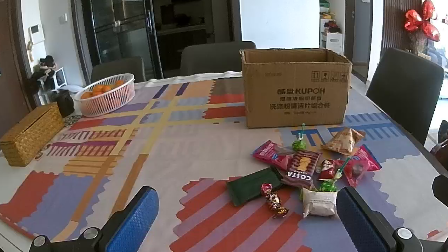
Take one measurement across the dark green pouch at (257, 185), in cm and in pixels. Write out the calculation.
Actual size: about 8.6 cm
Edges: (229, 195), (281, 177)
Size in pixels = sqrt((281 - 229)^2 + (195 - 177)^2) = 55 px
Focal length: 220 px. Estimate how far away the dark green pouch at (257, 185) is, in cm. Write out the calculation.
Depth = focal length * actual size / size in pixels = 220 * 8.6 / 55 = 34.4 cm
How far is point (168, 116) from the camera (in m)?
0.565
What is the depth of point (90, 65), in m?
1.649
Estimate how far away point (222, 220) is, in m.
0.281
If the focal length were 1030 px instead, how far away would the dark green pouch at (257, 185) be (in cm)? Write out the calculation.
Depth = focal length * actual size / size in pixels = 1030 * 8.6 / 55 = 161.1 cm
